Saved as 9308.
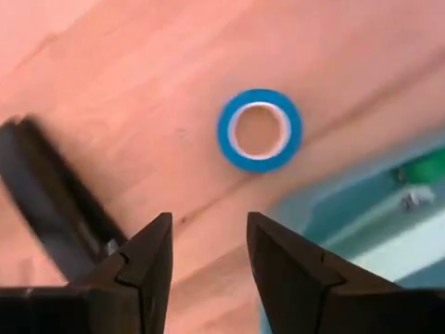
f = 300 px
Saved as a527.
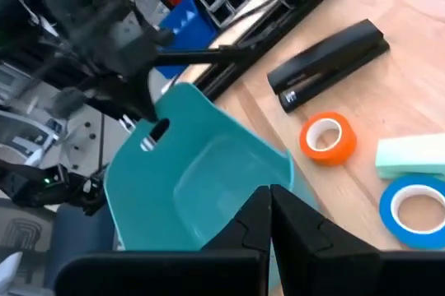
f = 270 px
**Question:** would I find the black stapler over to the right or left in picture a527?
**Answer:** right

